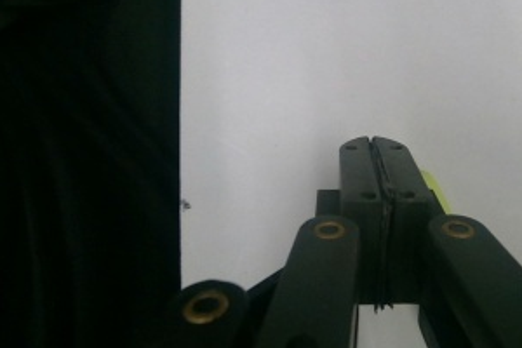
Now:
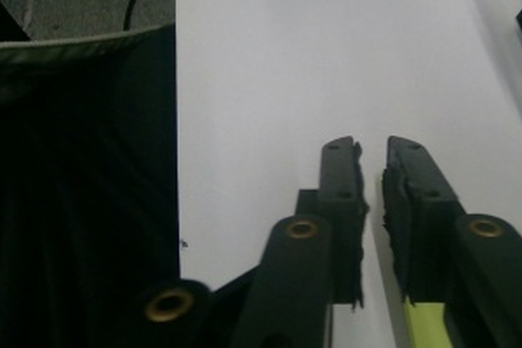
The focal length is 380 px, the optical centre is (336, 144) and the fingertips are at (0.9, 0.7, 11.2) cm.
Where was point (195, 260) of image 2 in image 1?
[199, 223]
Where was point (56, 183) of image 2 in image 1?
[39, 126]
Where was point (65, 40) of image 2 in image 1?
out of view
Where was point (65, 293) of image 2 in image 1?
[49, 248]
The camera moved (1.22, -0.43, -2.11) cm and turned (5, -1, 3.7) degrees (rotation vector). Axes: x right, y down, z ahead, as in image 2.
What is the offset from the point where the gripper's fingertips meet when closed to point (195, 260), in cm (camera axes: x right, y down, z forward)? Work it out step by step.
Same point in image 1: (199, 223)
Lens distortion: small
Corrected for the turn = (199, 223) rotated by (-5, 1, -3.7) degrees = (210, 266)
Disparity in x = 210 − 195 = 15 px
Pixels from centre = 210 − 336 = -126 px
Depth = (focal length × move right − pixels from centre × move ahead) / disparity = (380 × 1.22 − (-126) × (-2.11)) / 15 = (463.6 − 265.86) / 15 = 197.74 / 15 = 13.2 cm
Right of the camera = (x − centre x) × depth / focal length = (195 − 336) × 13.2 / 380 = -4.9 cm
Down from the camera = (y − centre y) × depth / focal length = (260 − 144) × 13.2 / 380 = 4.0 cm
Offset = (right, down, depth) − fingertips = (-4.9, 4.0, 13.2) − (0.9, 0.7, 11.2) = (-5.8, 3.3, 2.0) cm
Would the fingertips close on that exact spot? no
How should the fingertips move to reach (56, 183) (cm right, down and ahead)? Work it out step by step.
Same point in image 1: (39, 126)
Lens distortion: small
Corrected for the turn = (39, 126) rotated by (-5, 1, -3.7) degrees = (50, 178)
Disparity in x = 50 − 56 = -6 px, too small to triangulate
Estimated depth ≈ 22.1 cm
Right of the camera ≈ -16.5 cm
Down from the camera ≈ 2.3 cm
Offset = (right, down, depth) − fingertips = (-16.5, 2.3, 22.1) − (0.9, 0.7, 11.2) = (-17.4, 1.6, 10.9) cm
Would the fingertips close on that exact spot? no
